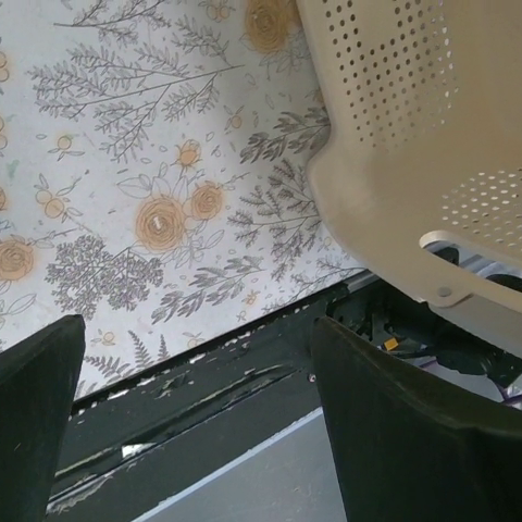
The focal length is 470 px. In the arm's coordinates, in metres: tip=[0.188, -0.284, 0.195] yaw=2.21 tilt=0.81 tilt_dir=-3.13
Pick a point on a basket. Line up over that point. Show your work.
Basket: pixel (489, 154)
Going straight down, the gripper lands at: (50, 234)
Gap right in the image ≈ 0.364 m
Gap up in the image ≈ 0.052 m
Image right, in the arm's axes = (cos(yaw), sin(yaw)) = (cos(2.21), sin(2.21)) = (-0.597, 0.803)
Image up, in the arm's axes = (-sin(yaw), cos(yaw)) = (-0.803, -0.597)
Move = gap right * image right + gap up * image up = 0.364 * (-0.597, 0.803) + 0.052 * (-0.803, -0.597) = (-0.259, 0.261) m
New position = tip + move = (0.188, -0.284) + (-0.259, 0.261) = (-0.071, -0.023) m
Length of the move = sqrt((-0.259)^2 + 0.261^2) = 0.368 m
Lined up to begin with (within 0.02 m)? 0.368 >= 0.02, so no
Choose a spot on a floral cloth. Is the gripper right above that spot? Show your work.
Floral cloth: pixel (25, 160)
Going straight down, the gripper lands at: (50, 234)
Gap right in the image ≈ -0.012 m
Gap up in the image ≈ 0.048 m
Image right, in the arm's axes = (cos(yaw), sin(yaw)) = (cos(2.21), sin(2.21)) = (-0.597, 0.803)
Image up, in the arm's axes = (-sin(yaw), cos(yaw)) = (-0.803, -0.597)
Move = gap right * image right + gap up * image up = -0.012 * (-0.597, 0.803) + 0.048 * (-0.803, -0.597) = (-0.031, -0.038) m
New position = tip + move = (0.188, -0.284) + (-0.031, -0.038) = (0.157, -0.322) m
Length of the move = sqrt((-0.031)^2 + (-0.038)^2) = 0.049 m
Lined up (within 0.02 m)? 0.049 >= 0.02, so no
